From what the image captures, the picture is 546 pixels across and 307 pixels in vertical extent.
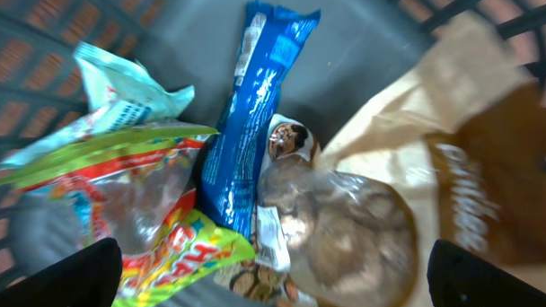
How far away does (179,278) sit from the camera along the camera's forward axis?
0.693ft

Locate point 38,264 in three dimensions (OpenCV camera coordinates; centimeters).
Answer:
(-18.9, 8.9, 23.1)

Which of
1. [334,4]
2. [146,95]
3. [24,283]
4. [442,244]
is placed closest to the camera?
[24,283]

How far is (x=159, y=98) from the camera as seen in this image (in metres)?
0.215

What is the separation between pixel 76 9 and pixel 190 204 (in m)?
0.141

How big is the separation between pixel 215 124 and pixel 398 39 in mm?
165

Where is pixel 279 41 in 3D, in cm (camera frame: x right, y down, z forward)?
(0.5, -7.7, 20.0)

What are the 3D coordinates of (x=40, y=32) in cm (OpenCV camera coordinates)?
(-12.9, -6.7, 15.9)

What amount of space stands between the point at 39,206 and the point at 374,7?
320 mm

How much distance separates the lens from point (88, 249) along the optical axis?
8.0 cm

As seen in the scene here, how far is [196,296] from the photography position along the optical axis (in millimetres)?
254

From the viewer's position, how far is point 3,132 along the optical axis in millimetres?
180

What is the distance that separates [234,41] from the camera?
234 mm

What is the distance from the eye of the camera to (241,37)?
0.228 m

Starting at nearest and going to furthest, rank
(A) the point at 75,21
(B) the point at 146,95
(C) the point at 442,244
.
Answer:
1. (C) the point at 442,244
2. (A) the point at 75,21
3. (B) the point at 146,95

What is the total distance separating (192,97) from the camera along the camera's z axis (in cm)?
23.6

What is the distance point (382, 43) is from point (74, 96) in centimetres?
23.9

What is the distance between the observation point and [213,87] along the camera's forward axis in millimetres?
238

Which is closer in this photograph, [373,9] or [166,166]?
[166,166]

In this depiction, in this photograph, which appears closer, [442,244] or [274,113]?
[442,244]

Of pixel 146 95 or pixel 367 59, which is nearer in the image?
pixel 146 95

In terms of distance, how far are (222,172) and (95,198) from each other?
8.6cm
